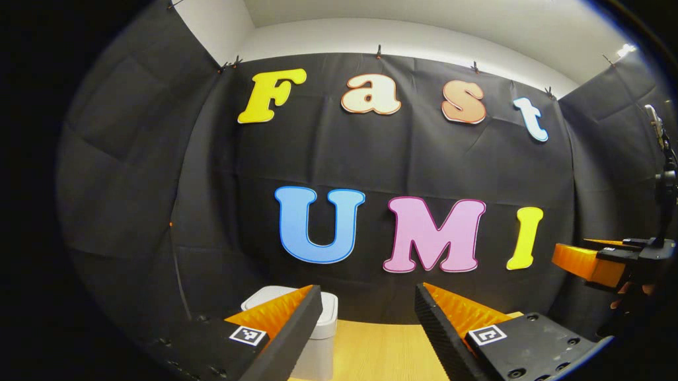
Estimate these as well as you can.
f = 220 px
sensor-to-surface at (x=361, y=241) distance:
72.3 cm.
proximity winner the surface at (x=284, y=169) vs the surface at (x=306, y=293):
The surface at (x=306, y=293).
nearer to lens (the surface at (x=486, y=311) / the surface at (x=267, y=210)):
The surface at (x=486, y=311).
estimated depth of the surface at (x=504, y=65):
71.4 cm.
